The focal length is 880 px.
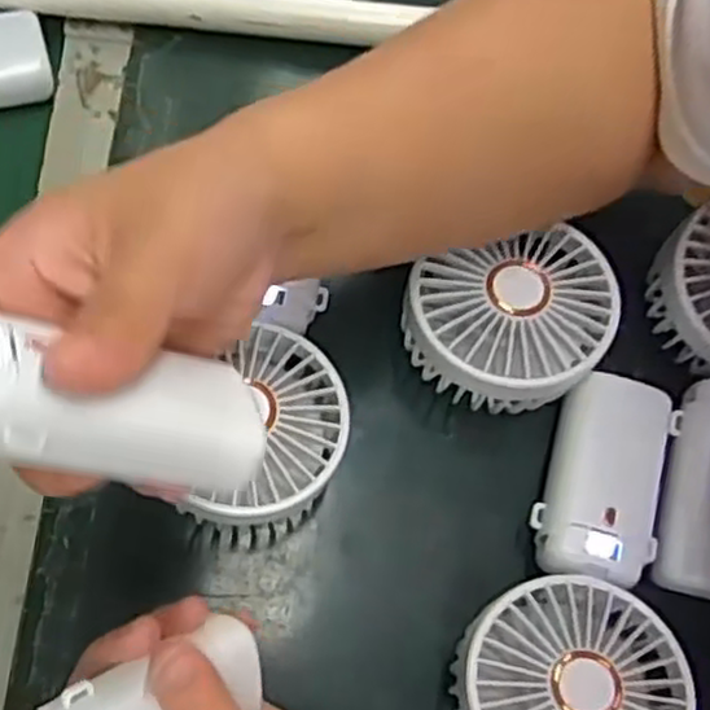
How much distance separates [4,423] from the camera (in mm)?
209

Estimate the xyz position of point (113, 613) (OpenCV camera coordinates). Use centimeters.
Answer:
(-10.7, 11.4, 36.1)

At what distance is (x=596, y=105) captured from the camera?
36.6cm

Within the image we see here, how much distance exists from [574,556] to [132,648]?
0.634 ft

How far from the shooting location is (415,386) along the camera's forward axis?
1.412 feet

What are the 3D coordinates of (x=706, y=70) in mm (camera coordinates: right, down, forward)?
(117, -93, 350)

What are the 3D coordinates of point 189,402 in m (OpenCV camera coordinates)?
(-0.048, 0.015, 0.245)

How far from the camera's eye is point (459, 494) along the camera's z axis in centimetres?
40.4

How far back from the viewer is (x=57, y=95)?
46.1 cm

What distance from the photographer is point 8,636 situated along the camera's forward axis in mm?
346

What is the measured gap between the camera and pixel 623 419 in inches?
16.52

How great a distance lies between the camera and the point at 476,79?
34.7cm

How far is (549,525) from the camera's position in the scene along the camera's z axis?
1.257 ft

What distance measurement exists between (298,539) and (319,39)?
0.257 meters

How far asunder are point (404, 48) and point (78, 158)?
0.636 ft
